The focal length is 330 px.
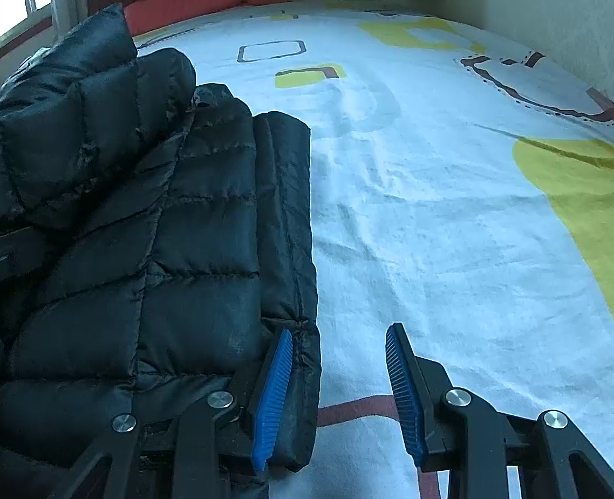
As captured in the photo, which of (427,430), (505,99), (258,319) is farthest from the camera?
(505,99)

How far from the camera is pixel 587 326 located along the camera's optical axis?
124 millimetres

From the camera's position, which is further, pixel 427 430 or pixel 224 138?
pixel 224 138

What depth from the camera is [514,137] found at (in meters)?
0.232

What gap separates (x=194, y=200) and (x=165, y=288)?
0.044 metres

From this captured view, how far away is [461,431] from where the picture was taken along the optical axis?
6.1cm

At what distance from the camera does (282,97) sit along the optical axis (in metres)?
0.313

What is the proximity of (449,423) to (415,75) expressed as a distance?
0.384 meters

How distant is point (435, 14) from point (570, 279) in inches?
36.63

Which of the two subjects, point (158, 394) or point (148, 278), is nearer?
point (158, 394)

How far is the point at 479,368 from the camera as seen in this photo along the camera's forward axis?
0.400ft

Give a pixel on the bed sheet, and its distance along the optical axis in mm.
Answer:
(470, 195), 190 mm

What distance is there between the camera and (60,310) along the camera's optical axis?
0.361ft

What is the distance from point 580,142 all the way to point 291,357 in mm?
325

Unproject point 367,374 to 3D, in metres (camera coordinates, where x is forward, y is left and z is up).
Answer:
(0.129, -0.024, -0.052)

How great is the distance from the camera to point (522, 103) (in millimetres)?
280

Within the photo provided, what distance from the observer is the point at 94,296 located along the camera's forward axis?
4.43 inches

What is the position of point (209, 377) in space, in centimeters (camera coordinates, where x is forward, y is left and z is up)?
(9.9, 3.3, -4.1)
